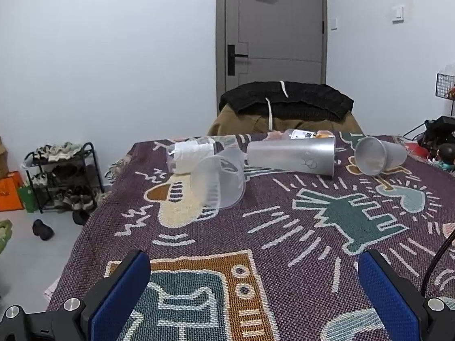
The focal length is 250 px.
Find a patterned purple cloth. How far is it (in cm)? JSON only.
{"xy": [253, 310], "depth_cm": 22.4}
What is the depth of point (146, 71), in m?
1.587
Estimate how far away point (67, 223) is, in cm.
148.9
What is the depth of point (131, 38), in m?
1.450
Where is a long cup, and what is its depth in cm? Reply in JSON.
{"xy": [314, 156], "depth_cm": 48.1}
